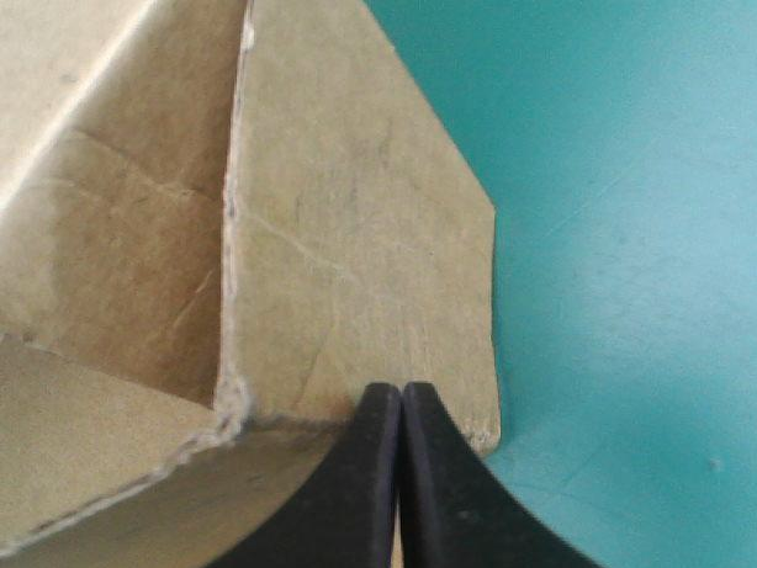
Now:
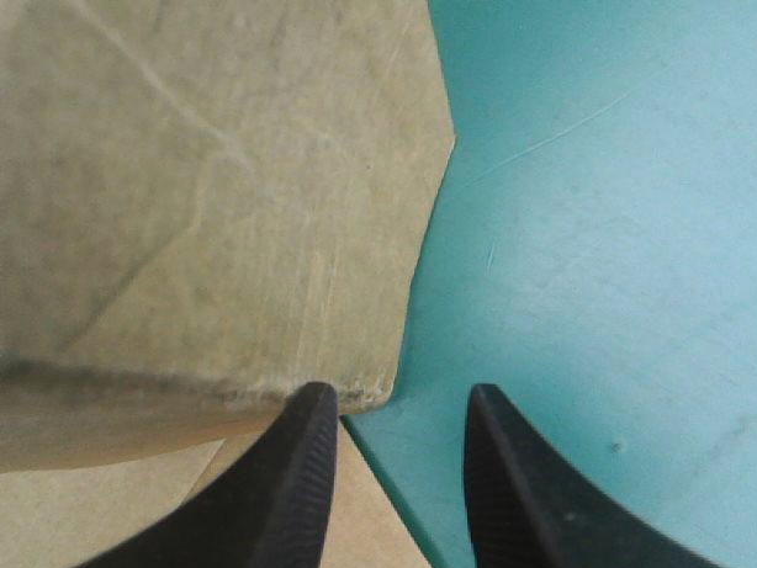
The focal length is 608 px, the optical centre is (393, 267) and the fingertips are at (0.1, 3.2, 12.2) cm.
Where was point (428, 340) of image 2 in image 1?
[523, 392]
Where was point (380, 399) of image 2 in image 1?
[491, 441]
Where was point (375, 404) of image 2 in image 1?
[488, 445]
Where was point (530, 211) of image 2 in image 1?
[587, 266]
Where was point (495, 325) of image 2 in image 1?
[579, 372]
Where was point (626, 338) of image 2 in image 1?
[699, 363]
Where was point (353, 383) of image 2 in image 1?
[463, 427]
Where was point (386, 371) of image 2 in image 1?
[490, 415]
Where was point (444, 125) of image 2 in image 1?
[481, 201]
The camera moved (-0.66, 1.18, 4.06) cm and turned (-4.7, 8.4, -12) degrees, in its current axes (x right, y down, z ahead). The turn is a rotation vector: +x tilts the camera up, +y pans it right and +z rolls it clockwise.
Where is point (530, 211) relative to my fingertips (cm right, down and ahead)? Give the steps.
In image 1: (587, 266)
Lens distortion: small
Without the rotation = (587, 266) rotated by (4.7, -8.4, 12) degrees = (494, 247)
Parallax in x = 494 - 530 = -36 px
Pixels from centre = 494 - 393 = 101 px
Depth = (focal length * move right - pixels from centre * move ahead) / parallax = (608 * (-0.66) - 101 * 4.06) / (-36) = (-401.28 - 410.06) / (-36) = -811.34 / (-36) = 22.5 cm
Right of the camera = (x - centre x) * depth / focal length = (530 - 393) * 22.5 / 608 = 5.1 cm
Down from the camera = (y - centre y) * depth / focal length = (211 - 267) * 22.5 / 608 = -2.1 cm
From the fingertips = (right, down, depth) - fingertips = (5.1, -2.1, 22.5) - (0.1, 3.2, 12.2) = (5.0, -5.3, 10.3) cm
Is that point where the fingertips would close? no
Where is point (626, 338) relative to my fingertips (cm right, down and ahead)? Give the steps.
In image 1: (699, 363)
Lens distortion: small
Without the rotation = (699, 363) rotated by (4.7, -8.4, 12) degrees = (573, 357)
Parallax in x = 573 - 626 = -53 px
Pixels from centre = 573 - 393 = 180 px
Depth = (focal length * move right - pixels from centre * move ahead) / parallax = (608 * (-0.66) - 180 * 4.06) / (-53) = (-401.28 - 730.8) / (-53) = -1132.08 / (-53) = 21.4 cm
Right of the camera = (x - centre x) * depth / focal length = (626 - 393) * 21.4 / 608 = 8.2 cm
Down from the camera = (y - centre y) * depth / focal length = (338 - 267) * 21.4 / 608 = 2.5 cm
From the fingertips = (right, down, depth) - fingertips = (8.2, 2.5, 21.4) - (0.1, 3.2, 12.2) = (8.1, -0.7, 9.2) cm
Is that point where the fingertips would close? no
